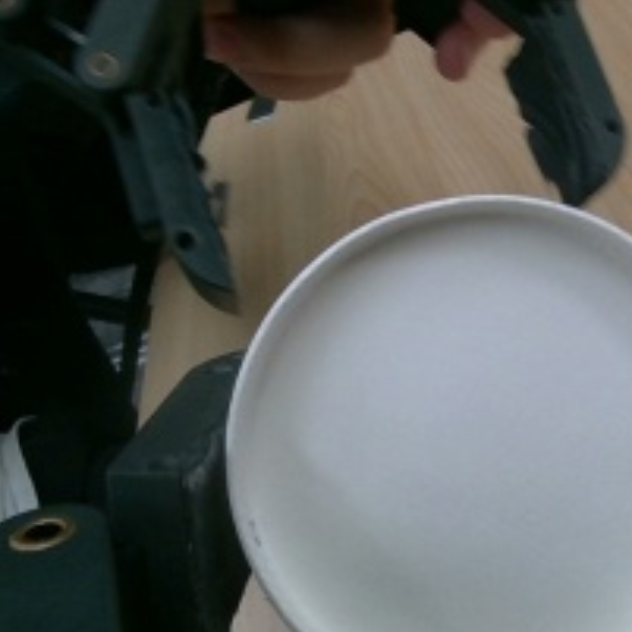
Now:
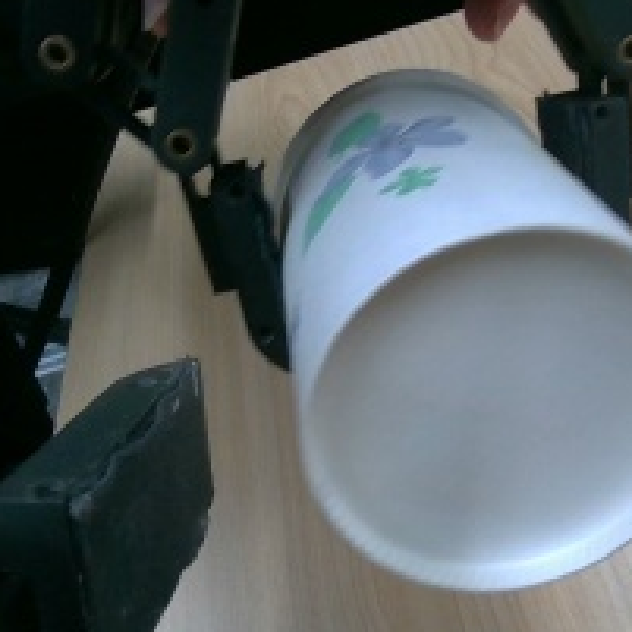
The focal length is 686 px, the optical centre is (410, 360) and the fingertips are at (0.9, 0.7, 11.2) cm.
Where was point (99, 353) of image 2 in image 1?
[172, 353]
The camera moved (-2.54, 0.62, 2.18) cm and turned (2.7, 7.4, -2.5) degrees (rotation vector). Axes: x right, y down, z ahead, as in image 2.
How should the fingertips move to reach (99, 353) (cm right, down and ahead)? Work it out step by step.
In image 1: (172, 353)
Lens distortion: small
With the camera's turn undone = (172, 353) rotated by (-2.7, -7.4, 2.5) degrees = (67, 373)
Parallax in x = 67 - 99 = -32 px
Pixels from centre = 67 - 410 = -343 px
Depth = (focal length · move right - pixels from centre · move ahead) / parallax = (686 · (-2.54) - (-343) · 2.18) / (-32) = (-1742.44 - (-747.74)) / (-32) = -994.7 / (-32) = 31.1 cm
Right of the camera = (x - centre x) · depth / focal length = (99 - 410) · 31.1 / 686 = -14.1 cm
Down from the camera = (y - centre y) · depth / focal length = (353 - 360) · 31.1 / 686 = -0.3 cm
Offset = (right, down, depth) - fingertips = (-14.1, -0.3, 31.1) - (0.9, 0.7, 11.2) = (-15.0, -1.0, 19.9) cm
Would closing now pinch that exact spot? no
